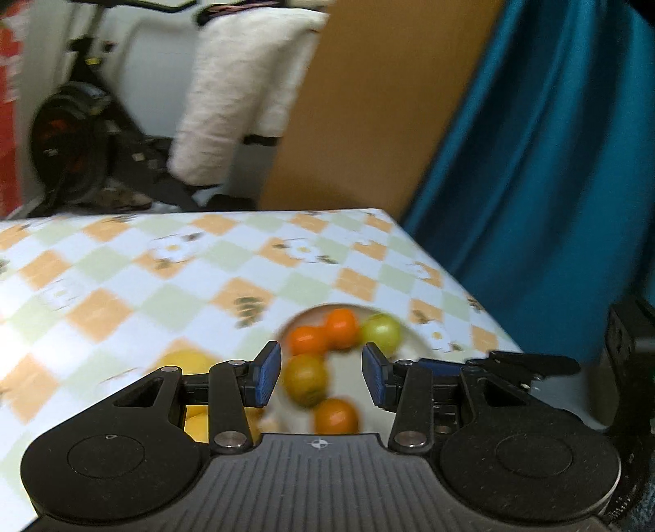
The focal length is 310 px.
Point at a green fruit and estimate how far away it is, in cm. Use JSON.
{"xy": [380, 329], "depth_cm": 29.0}
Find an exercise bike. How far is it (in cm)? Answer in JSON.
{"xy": [85, 139], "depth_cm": 75.3}
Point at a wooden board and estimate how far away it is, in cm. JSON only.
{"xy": [392, 67], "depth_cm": 46.9}
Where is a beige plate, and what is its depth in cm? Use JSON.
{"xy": [344, 364], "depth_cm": 29.0}
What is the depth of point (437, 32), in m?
0.413
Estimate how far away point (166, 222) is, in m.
0.372
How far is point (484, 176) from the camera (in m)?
0.545
